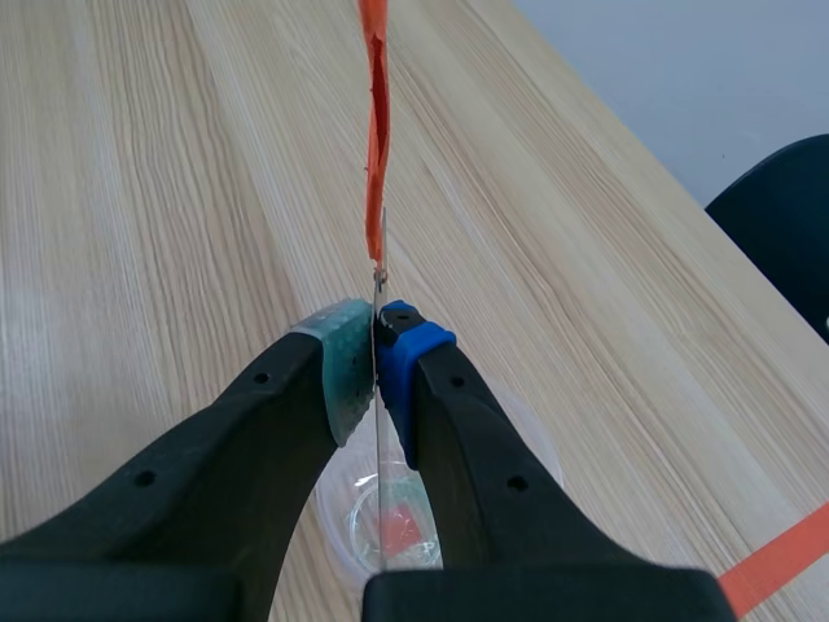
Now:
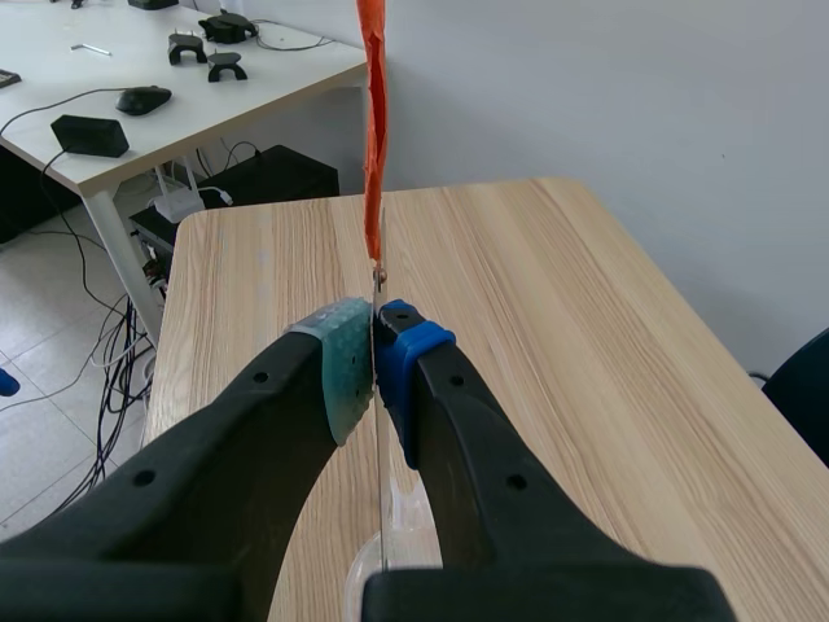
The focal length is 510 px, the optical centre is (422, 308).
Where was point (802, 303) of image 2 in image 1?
[688, 161]
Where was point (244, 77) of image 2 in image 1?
out of view
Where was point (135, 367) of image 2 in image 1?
out of view
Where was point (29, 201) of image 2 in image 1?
out of view
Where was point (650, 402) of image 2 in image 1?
[614, 232]
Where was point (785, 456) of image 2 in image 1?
[745, 284]
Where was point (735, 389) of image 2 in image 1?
[690, 219]
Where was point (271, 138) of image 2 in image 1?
out of view
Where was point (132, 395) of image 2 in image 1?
out of view
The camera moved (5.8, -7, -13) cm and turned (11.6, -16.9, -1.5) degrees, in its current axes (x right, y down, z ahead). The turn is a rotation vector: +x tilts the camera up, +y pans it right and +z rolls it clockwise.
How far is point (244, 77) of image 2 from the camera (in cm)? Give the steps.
In image 1: out of view, so can't triangulate
Depth ~ 107.1 cm
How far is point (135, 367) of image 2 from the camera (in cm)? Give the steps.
In image 1: out of view, so can't triangulate
Depth ~ 137.1 cm
